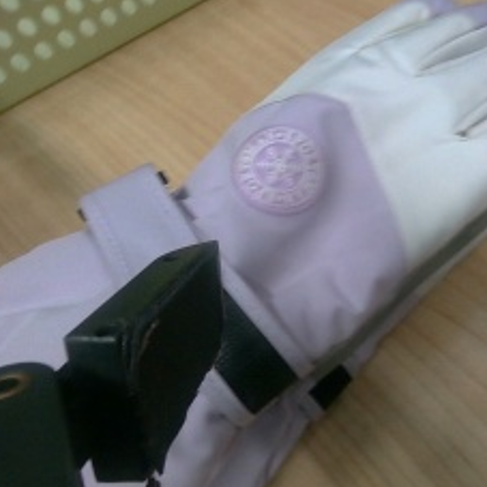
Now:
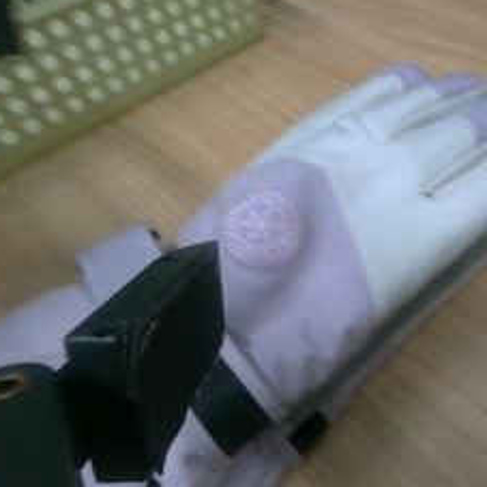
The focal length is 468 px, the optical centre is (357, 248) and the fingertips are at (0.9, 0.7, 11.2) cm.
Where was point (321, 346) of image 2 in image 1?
[349, 297]
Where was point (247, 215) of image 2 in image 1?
[263, 155]
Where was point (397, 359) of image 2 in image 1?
[420, 311]
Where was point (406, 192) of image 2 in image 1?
[439, 130]
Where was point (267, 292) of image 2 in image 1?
[287, 240]
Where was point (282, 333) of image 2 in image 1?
[306, 284]
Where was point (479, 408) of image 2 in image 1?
out of view
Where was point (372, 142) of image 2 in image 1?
[400, 75]
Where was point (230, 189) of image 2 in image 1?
[243, 127]
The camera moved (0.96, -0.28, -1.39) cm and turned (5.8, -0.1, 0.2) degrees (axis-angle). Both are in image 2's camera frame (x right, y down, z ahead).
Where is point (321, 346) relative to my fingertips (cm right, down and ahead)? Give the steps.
Match in image 1: (349, 297)
Lens distortion: small
Without the rotation = (349, 297) rotated by (-5.8, 0.1, -0.2) degrees = (350, 346)
Shift in x = 350 - 321 = 29 px
Pixels from centre = 350 - 357 = -7 px
Depth = (focal length · move right - pixels from centre · move ahead) / shift = (468 · 0.96 - (-7) · (-1.39)) / 29 = (449.28 - 9.73) / 29 = 439.55 / 29 = 15.2 cm
Right of the camera = (x - centre x) · depth / focal length = (321 - 357) · 15.2 / 468 = -1.2 cm
Down from the camera = (y - centre y) · depth / focal length = (346 - 248) · 15.2 / 468 = 3.2 cm
From the fingertips = (right, down, depth) - fingertips = (-1.2, 3.2, 15.2) - (0.9, 0.7, 11.2) = (-2.1, 2.5, 4.0) cm
Between the fingers? no
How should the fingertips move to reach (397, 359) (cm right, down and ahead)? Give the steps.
Match in image 1: (420, 311)
Lens distortion: small
Without the rotation = (420, 311) rotated by (-5.8, 0.1, -0.2) degrees = (422, 360)
Shift in x = 422 - 397 = 25 px
Pixels from centre = 422 - 357 = 65 px
Depth = (focal length · move right - pixels from centre · move ahead) / shift = (468 · 0.96 - 65 · (-1.39)) / 25 = (449.28 - (-90.35)) / 25 = 539.63 / 25 = 21.6 cm
Right of the camera = (x - centre x) · depth / focal length = (397 - 357) · 21.6 / 468 = 1.8 cm
Down from the camera = (y - centre y) · depth / focal length = (359 - 248) · 21.6 / 468 = 5.1 cm
From the fingertips = (right, down, depth) - fingertips = (1.8, 5.1, 21.6) - (0.9, 0.7, 11.2) = (0.9, 4.4, 10.4) cm
Between the fingers? no
